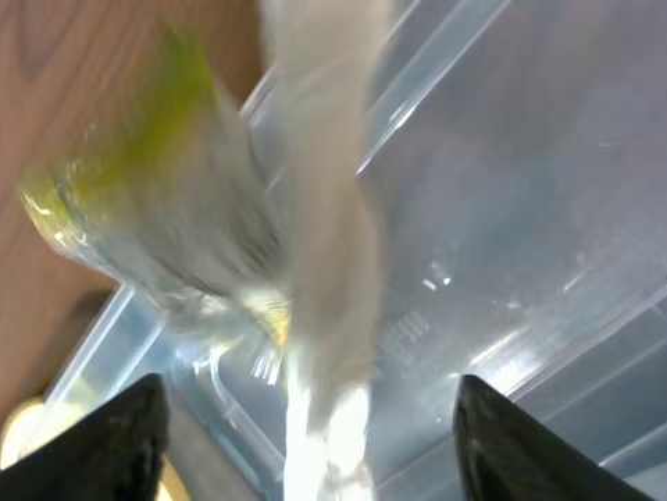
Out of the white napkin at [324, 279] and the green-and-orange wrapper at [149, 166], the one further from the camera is the green-and-orange wrapper.
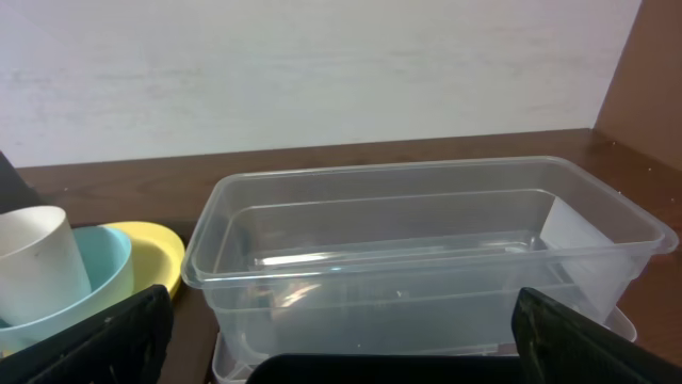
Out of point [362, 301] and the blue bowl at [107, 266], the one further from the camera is the blue bowl at [107, 266].
